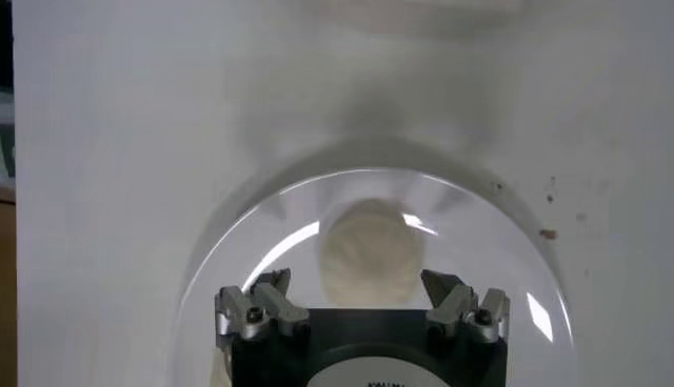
How far off is point column 370, row 122 from whoever took this picture in cm? Round it. Reply in plain English. Answer: Maybe 29 centimetres.
How far from point column 203, row 111 is point column 517, row 146 in cm? Round it. Reply in plain English. Answer: Straight line: 26 centimetres.
What distance separates point column 412, row 216 from the camera in cm? Round it. Reply in plain English. Answer: It's 28 centimetres away.
Depth to point column 78, row 186, please. Use cm. Round it. Reply in plain English. Answer: Estimated at 28 centimetres.
